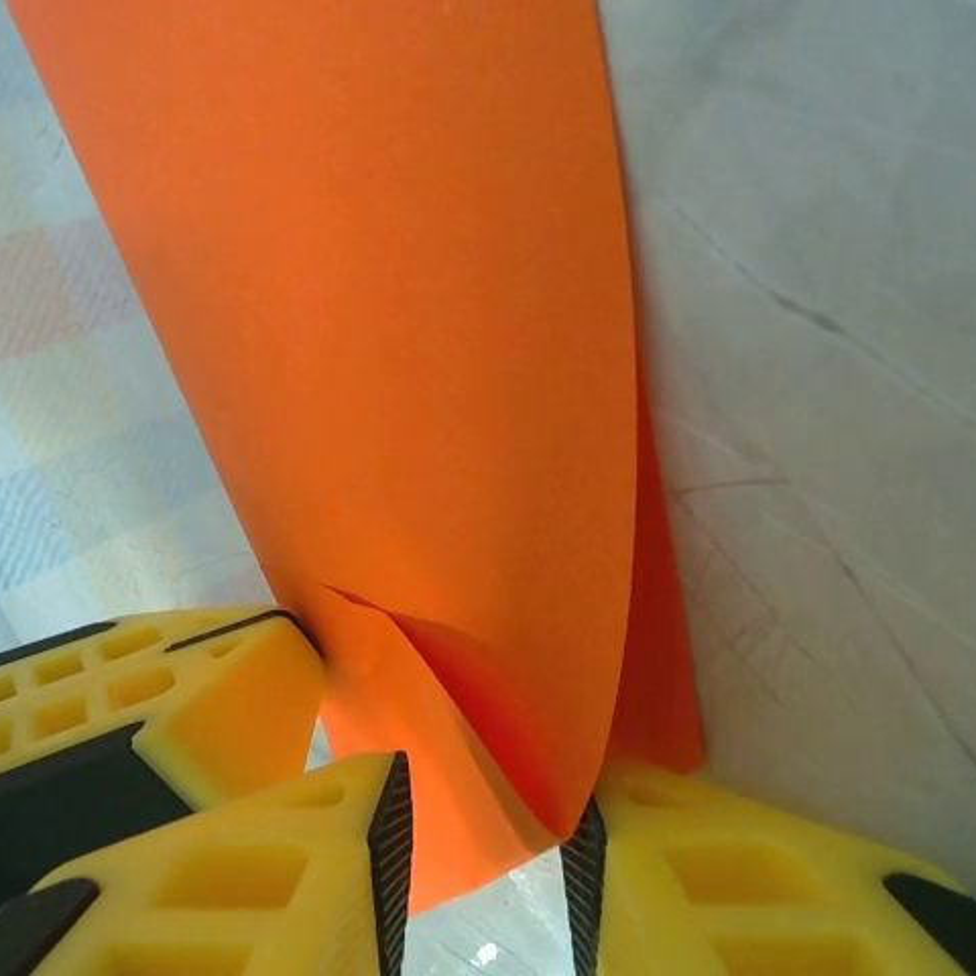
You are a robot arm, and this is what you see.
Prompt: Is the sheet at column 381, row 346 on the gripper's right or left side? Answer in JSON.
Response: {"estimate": "left"}

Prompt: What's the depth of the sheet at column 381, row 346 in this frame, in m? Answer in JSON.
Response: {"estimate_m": 0.094}

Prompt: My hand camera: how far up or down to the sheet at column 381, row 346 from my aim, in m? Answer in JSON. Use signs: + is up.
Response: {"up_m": 0.046}

